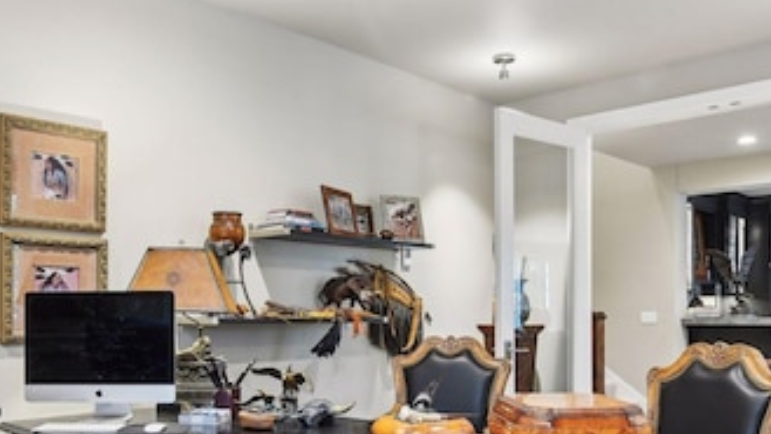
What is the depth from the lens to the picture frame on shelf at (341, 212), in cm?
440.2
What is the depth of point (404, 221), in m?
4.793
